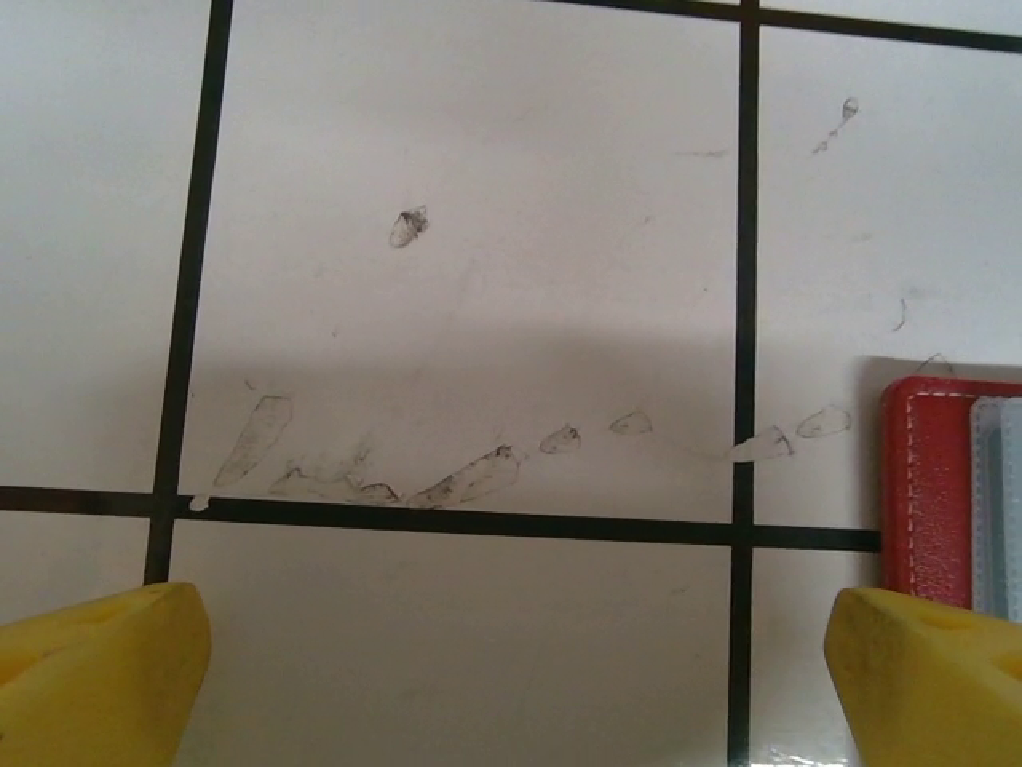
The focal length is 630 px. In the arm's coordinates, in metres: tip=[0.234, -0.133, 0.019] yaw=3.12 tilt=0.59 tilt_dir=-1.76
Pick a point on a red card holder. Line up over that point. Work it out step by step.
Red card holder: at (928, 430)
Going straight down, the gripper lands at: (507, 598)
Gap right in the image ≈ 0.073 m
Gap up in the image ≈ 0.028 m
Image right, in the arm's axes = (cos(yaw), sin(yaw)) = (cos(3.12), sin(3.12)) = (-1.000, 0.022)
Image up, in the arm's axes = (-sin(yaw), cos(yaw)) = (-0.022, -1.000)
Move = gap right × image right + gap up × image up = 0.073 × (-1.000, 0.022) + 0.028 × (-0.022, -1.000) = (-0.074, -0.026) m
Target = tip + move = (0.234, -0.133) + (-0.074, -0.026) = (0.160, -0.159) m
Length of the move = √((-0.074)² + (-0.026)²) = 0.078 m
Lined up already (within 0.02 m)? 0.078 ≥ 0.02, so no
